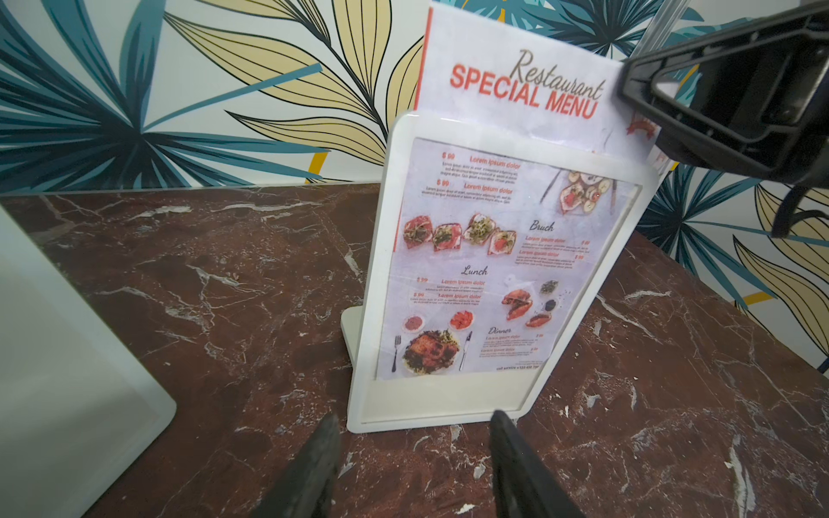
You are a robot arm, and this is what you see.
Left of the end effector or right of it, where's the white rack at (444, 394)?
right

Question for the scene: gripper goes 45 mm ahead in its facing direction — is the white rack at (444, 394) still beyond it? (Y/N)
Y

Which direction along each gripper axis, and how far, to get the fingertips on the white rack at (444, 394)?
right 24 mm / down 107 mm / forward 98 mm

